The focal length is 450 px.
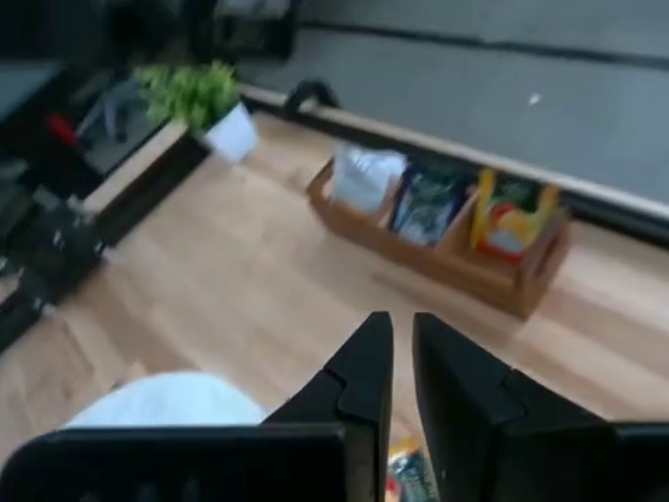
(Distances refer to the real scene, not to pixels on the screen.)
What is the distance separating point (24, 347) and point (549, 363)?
2.132 ft

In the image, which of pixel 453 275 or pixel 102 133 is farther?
pixel 102 133

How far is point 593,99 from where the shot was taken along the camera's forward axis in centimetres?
155.6

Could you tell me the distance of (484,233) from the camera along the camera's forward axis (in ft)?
1.269

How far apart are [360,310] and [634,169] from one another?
1.297 meters

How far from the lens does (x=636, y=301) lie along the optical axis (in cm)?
32.3

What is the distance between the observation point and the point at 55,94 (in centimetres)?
87.4

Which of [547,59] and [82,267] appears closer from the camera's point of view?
[82,267]

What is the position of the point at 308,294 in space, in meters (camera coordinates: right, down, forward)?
(-0.026, 0.045, 0.470)

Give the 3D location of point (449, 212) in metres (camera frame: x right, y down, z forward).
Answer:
(0.102, -0.034, 0.393)

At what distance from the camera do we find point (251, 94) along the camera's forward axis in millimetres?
755

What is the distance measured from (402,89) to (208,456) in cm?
224.1

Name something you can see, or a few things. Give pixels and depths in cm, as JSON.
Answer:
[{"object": "small potted plant", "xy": [212, 102], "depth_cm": 60.4}]

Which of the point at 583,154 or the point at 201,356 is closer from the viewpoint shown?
the point at 201,356

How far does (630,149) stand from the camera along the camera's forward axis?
4.478 ft

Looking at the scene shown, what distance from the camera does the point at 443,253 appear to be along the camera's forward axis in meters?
0.380

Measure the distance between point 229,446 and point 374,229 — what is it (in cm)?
38.6

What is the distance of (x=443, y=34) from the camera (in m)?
2.249
